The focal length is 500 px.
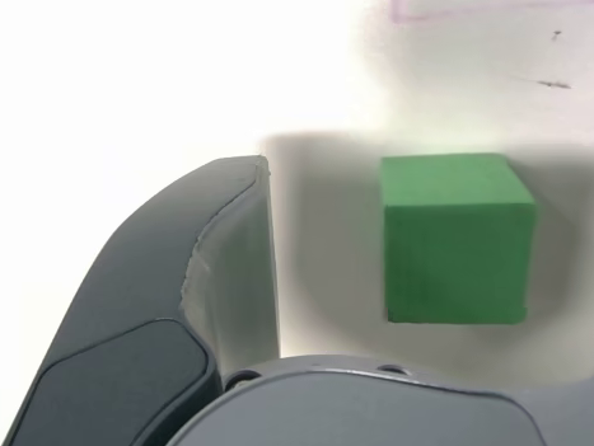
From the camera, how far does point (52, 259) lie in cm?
21.3

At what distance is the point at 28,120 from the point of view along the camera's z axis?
0.183 m

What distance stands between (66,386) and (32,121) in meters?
0.149

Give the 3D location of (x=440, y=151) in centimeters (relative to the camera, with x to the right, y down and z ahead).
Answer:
(4.8, -2.4, 17.0)

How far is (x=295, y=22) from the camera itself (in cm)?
15.6

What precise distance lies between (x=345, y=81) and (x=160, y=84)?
0.211 ft

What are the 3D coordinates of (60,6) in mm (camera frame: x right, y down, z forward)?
(-81, -74, 162)

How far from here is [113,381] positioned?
2.66 inches

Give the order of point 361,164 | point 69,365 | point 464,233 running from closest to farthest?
point 69,365
point 464,233
point 361,164

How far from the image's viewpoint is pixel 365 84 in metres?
0.163

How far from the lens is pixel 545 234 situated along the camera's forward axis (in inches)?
7.07

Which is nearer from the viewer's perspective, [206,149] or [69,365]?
[69,365]

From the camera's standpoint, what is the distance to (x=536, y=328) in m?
0.198

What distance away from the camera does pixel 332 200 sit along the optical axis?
18.4 cm

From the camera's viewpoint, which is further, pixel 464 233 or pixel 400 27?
pixel 400 27

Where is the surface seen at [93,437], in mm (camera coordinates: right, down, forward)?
(-26, 27, 61)

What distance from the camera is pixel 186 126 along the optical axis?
17.7 cm

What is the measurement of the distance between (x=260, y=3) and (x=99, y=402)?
13.1cm

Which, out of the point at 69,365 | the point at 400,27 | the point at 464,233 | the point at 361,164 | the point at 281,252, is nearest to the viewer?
the point at 69,365

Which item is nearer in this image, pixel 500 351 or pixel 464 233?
pixel 464 233

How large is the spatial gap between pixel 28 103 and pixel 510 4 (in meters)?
0.169

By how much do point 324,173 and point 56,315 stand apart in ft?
0.480

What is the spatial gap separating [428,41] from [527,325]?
11.6 cm
